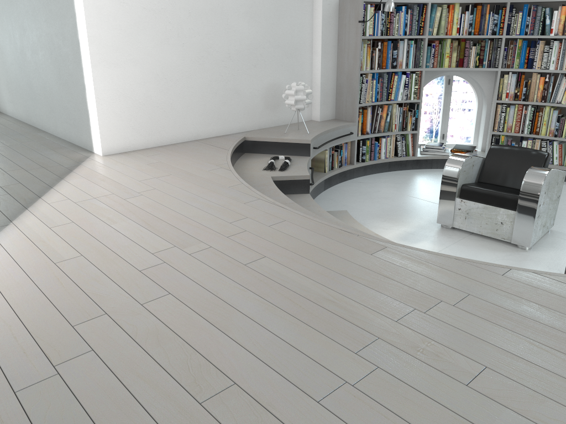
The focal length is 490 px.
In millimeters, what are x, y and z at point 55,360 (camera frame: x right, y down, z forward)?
(-761, 548, 1640)

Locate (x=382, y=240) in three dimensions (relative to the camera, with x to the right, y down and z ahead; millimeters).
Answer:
(519, 226, 2563)

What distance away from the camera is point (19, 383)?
1.53 meters

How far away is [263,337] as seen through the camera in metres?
1.76

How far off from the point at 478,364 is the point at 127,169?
120 inches

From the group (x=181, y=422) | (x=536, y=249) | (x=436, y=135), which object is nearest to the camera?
(x=181, y=422)

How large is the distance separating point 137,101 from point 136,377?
10.8 feet

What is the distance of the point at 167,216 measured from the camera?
2.90 metres

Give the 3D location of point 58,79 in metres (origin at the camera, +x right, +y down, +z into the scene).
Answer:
(-2.14, -1.12, 4.67)

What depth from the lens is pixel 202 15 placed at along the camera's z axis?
15.2 feet

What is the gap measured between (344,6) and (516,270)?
416 cm

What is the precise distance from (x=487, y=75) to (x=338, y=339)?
18.2ft

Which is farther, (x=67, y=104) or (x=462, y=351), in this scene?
(x=67, y=104)

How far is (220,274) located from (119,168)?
2071 millimetres

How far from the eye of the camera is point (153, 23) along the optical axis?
431 centimetres

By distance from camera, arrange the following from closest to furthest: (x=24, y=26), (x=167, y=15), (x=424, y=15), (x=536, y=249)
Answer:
(x=536, y=249), (x=167, y=15), (x=24, y=26), (x=424, y=15)

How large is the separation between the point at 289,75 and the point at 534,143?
314 cm

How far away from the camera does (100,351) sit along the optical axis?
5.53 ft

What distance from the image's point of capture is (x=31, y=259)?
2360 millimetres

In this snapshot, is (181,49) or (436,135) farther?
(436,135)

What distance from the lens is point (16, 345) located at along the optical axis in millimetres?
1718

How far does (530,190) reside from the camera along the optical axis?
3.92 metres

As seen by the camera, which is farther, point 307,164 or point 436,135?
point 436,135
